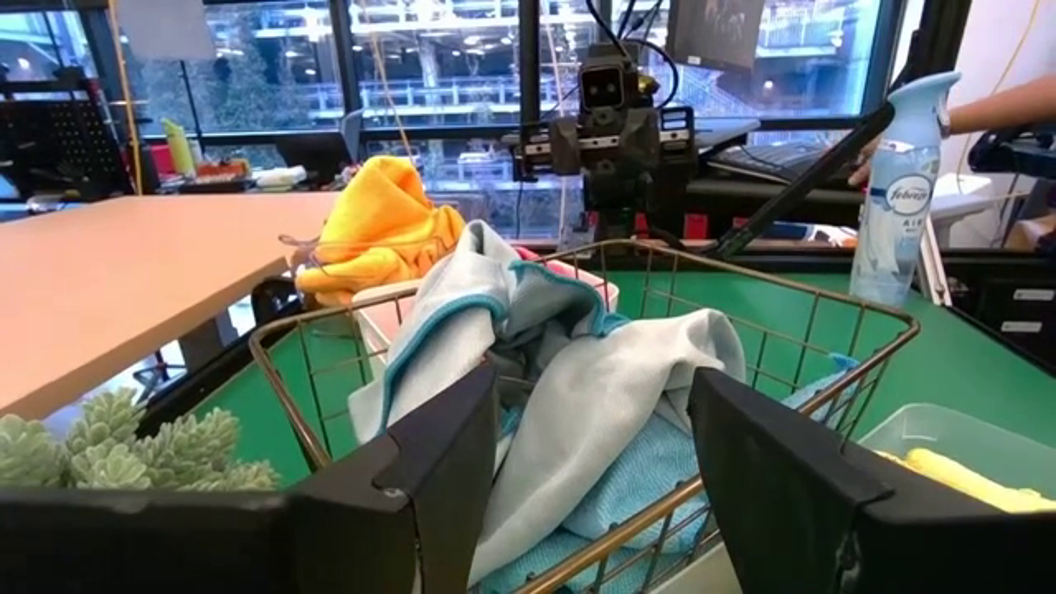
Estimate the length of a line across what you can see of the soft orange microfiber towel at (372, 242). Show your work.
Physical span ~ 16.3 cm
Edge pixels: (317, 298), (423, 192)
Apparent span = sqrt((423 - 317)**2 + (298 - 192)**2) = 150 px
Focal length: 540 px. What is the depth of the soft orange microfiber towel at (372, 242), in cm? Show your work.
Depth = focal length * physical span / apparent span = 540 * 16.3 / 150 = 58.7 cm
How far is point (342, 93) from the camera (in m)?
3.033
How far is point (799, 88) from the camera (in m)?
3.035
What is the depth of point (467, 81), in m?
3.045
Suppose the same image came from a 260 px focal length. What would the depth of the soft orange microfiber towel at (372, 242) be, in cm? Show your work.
Depth = focal length * physical span / apparent span = 260 * 16.3 / 150 = 28.3 cm
